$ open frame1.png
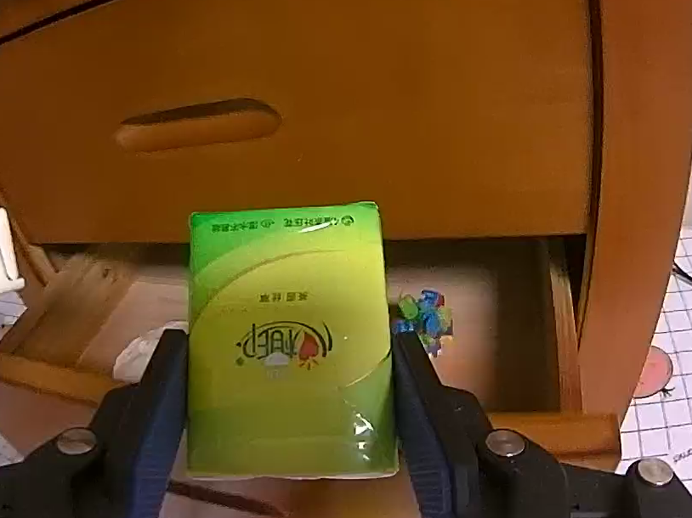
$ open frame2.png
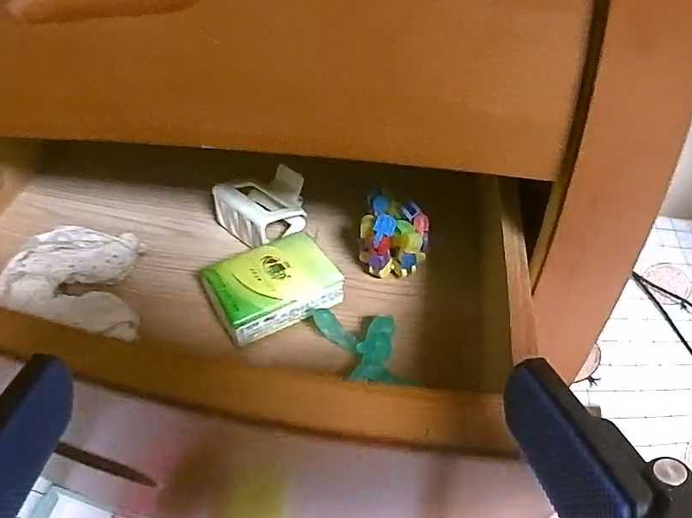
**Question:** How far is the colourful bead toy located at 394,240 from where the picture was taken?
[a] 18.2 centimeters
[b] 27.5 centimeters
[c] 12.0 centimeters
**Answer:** b

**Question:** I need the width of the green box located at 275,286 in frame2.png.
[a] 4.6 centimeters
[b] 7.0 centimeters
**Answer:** a

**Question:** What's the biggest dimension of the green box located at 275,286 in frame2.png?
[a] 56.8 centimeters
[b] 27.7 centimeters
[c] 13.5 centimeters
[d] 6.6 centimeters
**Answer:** d

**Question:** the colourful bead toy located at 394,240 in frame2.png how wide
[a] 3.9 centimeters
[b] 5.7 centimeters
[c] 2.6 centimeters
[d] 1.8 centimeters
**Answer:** a

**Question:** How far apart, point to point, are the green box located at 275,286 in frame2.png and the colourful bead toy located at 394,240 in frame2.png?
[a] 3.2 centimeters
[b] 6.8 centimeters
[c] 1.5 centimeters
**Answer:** b

